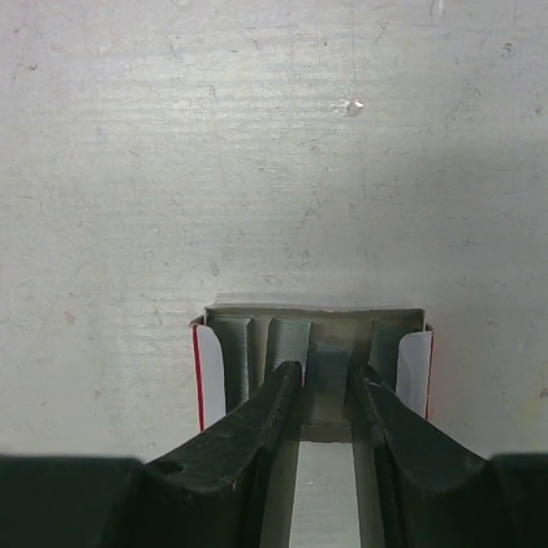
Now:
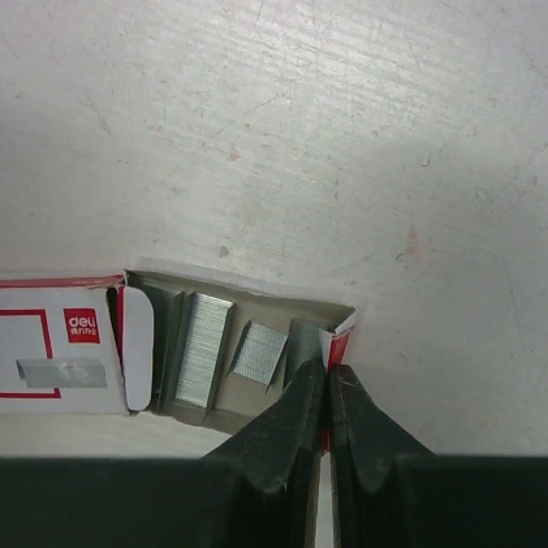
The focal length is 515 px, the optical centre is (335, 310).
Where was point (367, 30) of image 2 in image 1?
[128, 188]
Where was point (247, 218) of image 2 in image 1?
[104, 359]
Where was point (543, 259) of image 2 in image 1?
[346, 309]
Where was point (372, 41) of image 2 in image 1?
[135, 194]
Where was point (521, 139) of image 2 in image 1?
[283, 224]
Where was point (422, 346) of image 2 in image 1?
hidden
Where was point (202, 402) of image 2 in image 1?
hidden
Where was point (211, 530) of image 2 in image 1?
on the gripper
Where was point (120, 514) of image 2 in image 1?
on the gripper
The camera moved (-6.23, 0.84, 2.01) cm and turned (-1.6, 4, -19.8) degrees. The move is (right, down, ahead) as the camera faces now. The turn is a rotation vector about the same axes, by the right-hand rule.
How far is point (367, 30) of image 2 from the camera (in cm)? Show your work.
Match in image 1: (128, 188)
Lens distortion: small
Without the rotation = (128, 188) rotated by (1.6, -4, 19.8) degrees = (142, 98)
Parallax in x = 142 - 367 = -225 px
Pixels from centre = 142 - 335 = -193 px
Depth = (focal length · move right - pixels from centre · move ahead) / parallax = (515 · (-6.23) - (-193) · 2.01) / (-225) = (-3208.45 - (-387.93)) / (-225) = -2820.52 / (-225) = 12.5 cm
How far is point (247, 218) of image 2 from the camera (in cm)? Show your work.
Match in image 1: (104, 359)
Lens distortion: small
Without the rotation = (104, 359) rotated by (1.6, -4, 19.8) degrees = (59, 256)
Parallax in x = 59 - 247 = -188 px
Pixels from centre = 59 - 335 = -276 px
Depth = (focal length · move right - pixels from centre · move ahead) / parallax = (515 · (-6.23) - (-276) · 2.01) / (-188) = (-3208.45 - (-554.76)) / (-188) = -2653.69 / (-188) = 14.1 cm
